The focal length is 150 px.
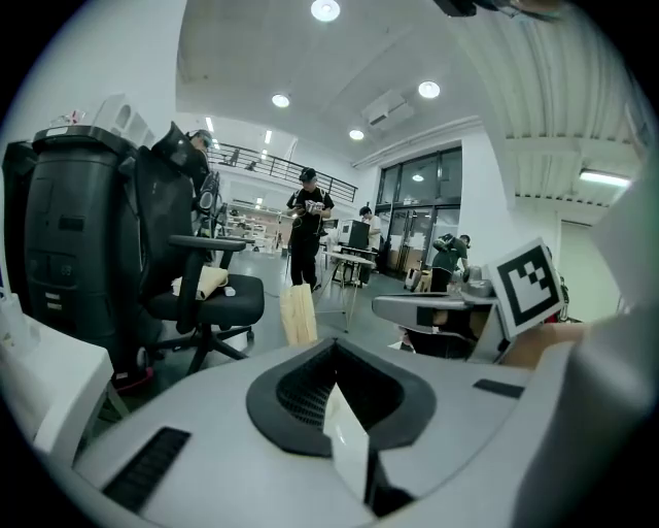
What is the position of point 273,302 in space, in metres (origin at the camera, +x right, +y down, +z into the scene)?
(-0.633, 0.437, 1.646)

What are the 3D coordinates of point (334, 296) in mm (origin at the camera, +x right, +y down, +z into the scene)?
(58, 485, 2250)

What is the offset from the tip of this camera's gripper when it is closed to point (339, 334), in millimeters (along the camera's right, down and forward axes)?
(71, 565, 1168)

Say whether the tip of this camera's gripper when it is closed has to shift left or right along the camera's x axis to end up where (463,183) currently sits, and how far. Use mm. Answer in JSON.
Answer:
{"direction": "right", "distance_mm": 3302}

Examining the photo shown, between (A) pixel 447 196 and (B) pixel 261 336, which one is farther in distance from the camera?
(A) pixel 447 196

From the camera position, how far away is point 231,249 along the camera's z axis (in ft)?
1.339

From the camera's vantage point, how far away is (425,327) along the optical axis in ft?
0.425

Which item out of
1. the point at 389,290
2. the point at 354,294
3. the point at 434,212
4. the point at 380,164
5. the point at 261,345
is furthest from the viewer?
the point at 380,164

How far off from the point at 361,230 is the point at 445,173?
12.348 feet

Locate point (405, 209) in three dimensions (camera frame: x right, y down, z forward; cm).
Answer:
(254.1, -182.3, 480.9)

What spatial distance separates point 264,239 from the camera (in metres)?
5.436

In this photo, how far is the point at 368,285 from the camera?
3372 mm

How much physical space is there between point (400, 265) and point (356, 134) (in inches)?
186.35

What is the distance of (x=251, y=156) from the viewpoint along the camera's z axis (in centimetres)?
447.4

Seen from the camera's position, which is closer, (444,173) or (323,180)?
(444,173)

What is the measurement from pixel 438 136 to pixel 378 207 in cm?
322.6

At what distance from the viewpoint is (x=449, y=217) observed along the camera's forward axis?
3.613 metres

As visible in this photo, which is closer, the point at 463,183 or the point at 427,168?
the point at 463,183

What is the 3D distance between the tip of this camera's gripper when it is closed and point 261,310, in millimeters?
591

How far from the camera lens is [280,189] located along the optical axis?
5073 mm

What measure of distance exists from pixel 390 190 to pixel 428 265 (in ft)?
10.616

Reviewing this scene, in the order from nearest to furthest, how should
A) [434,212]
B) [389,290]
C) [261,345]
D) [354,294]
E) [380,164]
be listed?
[261,345], [354,294], [389,290], [434,212], [380,164]

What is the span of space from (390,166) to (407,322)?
6.928 meters

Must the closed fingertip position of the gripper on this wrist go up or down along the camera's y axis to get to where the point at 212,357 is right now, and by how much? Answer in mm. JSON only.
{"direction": "down", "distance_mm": 484}

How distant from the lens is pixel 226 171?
13.382 ft

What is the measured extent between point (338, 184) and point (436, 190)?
3.801 m

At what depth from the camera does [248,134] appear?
14.318 ft
